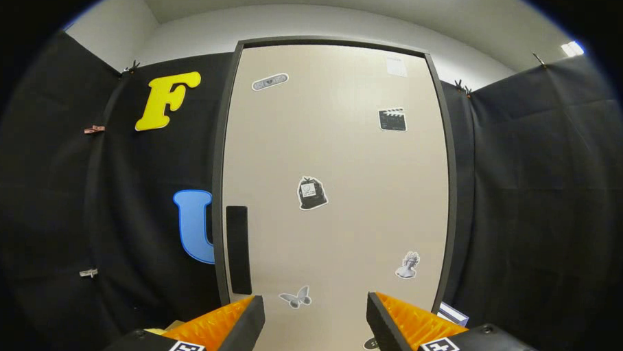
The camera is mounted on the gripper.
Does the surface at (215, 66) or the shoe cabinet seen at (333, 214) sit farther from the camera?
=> surface at (215, 66)
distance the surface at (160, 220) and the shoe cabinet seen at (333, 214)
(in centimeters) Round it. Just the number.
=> 72
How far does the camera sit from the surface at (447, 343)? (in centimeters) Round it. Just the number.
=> 5
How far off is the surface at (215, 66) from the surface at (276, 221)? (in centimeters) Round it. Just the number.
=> 88
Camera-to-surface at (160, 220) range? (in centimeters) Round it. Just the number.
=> 69
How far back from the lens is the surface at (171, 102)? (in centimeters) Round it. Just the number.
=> 76
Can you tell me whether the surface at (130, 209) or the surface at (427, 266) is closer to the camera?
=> surface at (427, 266)
